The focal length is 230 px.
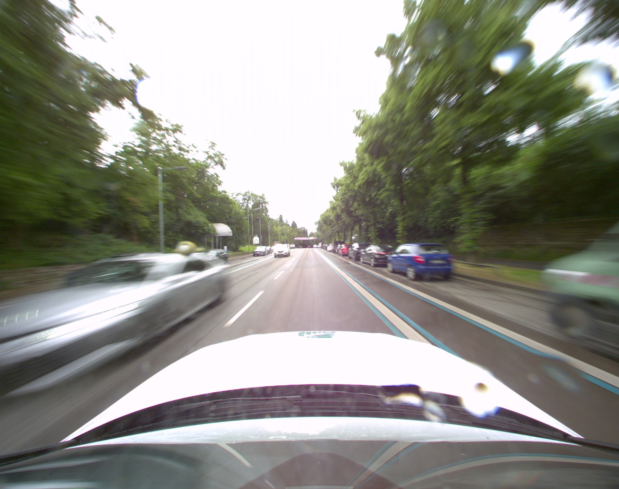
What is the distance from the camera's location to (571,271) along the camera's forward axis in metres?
3.40

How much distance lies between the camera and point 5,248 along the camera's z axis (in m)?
11.1

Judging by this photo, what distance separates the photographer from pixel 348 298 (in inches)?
251

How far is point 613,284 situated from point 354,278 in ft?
24.2

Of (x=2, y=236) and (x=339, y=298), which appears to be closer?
(x=339, y=298)

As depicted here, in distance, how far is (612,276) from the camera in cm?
291

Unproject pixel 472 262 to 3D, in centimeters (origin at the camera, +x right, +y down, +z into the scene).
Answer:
(711, 87, 1039)

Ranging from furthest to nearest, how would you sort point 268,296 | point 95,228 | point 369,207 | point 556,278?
point 369,207 → point 95,228 → point 268,296 → point 556,278

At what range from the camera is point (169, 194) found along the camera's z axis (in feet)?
73.0

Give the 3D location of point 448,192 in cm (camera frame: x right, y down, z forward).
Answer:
(1123, -418, 1936)

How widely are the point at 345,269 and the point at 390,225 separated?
2712cm

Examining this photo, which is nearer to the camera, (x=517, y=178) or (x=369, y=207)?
(x=517, y=178)

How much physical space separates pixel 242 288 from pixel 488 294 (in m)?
7.73

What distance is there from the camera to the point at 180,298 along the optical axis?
441cm

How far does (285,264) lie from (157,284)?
566 inches

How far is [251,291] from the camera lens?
7723 mm

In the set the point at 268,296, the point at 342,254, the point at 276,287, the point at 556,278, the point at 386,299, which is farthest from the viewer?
the point at 342,254

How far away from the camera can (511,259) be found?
13.0 m

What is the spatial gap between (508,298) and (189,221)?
28.5m

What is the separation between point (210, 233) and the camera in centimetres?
2672

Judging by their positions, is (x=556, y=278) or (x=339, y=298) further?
(x=339, y=298)

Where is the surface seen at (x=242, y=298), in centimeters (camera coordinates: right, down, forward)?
(-211, 160, 684)

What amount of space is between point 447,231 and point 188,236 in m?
29.0
